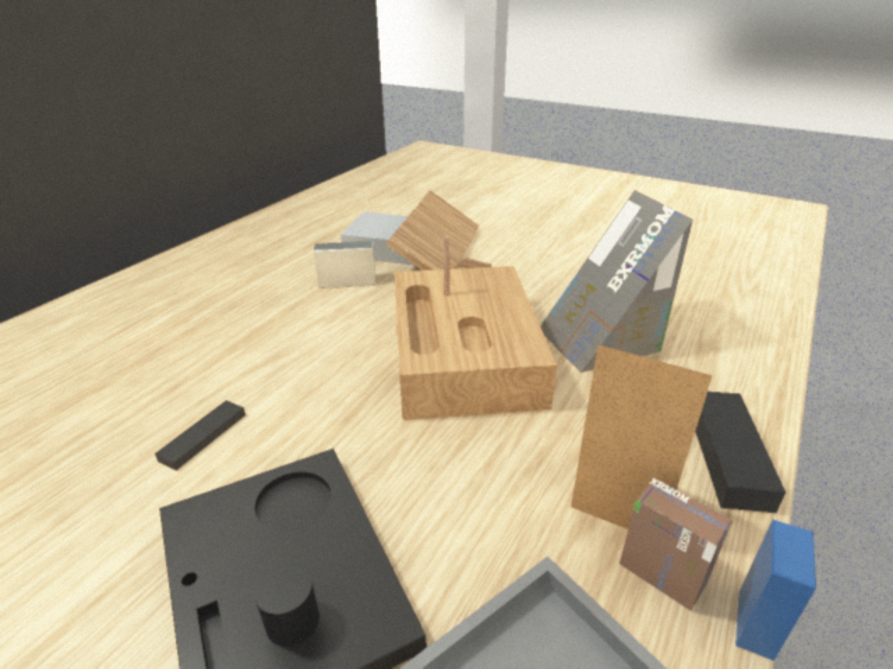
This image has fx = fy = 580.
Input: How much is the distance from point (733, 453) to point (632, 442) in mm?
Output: 107 mm
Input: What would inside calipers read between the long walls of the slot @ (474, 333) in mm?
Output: 23 mm
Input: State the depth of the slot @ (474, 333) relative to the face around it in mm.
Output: 9 mm
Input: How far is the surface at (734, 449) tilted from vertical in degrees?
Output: 90°
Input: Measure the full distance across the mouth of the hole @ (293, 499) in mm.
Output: 47 mm
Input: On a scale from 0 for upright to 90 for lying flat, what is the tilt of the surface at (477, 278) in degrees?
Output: 90°
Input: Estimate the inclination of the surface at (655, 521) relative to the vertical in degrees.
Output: 0°
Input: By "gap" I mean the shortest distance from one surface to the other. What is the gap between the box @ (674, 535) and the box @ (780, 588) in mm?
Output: 17 mm
